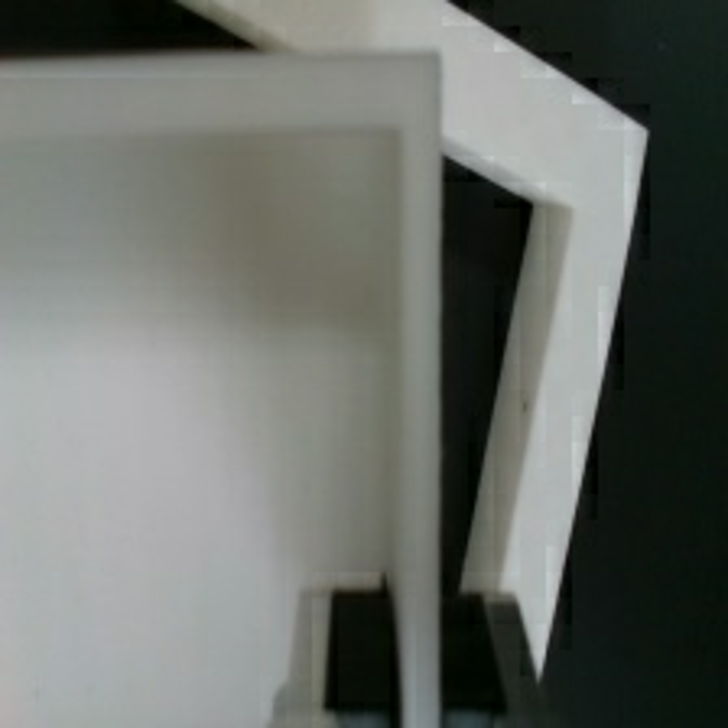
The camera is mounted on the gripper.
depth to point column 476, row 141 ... 15.7 cm
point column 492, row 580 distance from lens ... 17.8 cm
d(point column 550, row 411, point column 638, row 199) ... 6.5 cm
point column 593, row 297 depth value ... 16.5 cm
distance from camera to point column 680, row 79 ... 18.9 cm
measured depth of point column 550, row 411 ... 16.7 cm
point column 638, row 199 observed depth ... 19.3 cm
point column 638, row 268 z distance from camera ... 19.5 cm
